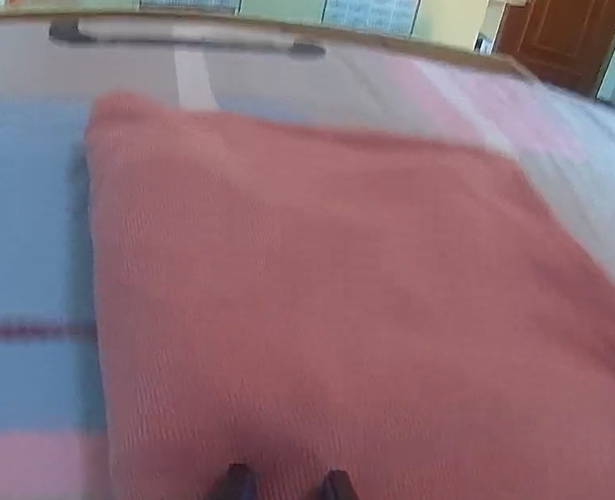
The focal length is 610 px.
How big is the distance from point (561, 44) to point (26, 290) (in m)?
3.686

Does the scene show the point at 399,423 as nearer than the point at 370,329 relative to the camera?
Yes

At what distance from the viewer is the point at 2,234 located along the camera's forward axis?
25.5cm

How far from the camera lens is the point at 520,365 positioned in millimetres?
196

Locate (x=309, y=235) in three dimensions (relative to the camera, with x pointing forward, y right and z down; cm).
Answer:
(23.0, 0.1, -0.6)

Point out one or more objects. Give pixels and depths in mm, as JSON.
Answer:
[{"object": "pink cloth", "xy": [345, 295], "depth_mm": 205}]

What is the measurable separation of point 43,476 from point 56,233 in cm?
13.1

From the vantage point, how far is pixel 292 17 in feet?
8.208

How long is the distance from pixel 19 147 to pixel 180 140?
0.409ft

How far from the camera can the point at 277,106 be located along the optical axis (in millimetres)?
426

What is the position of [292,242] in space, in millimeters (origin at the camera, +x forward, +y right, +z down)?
(226, -5, -3)

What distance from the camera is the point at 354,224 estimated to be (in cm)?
23.7

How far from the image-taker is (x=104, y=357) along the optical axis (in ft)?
0.572

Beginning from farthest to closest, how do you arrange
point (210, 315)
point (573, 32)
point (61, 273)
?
point (573, 32), point (61, 273), point (210, 315)

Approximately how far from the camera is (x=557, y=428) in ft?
0.582

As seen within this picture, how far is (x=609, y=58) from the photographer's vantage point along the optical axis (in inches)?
133.38

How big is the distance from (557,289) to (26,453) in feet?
0.713

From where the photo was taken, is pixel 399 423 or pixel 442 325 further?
pixel 442 325
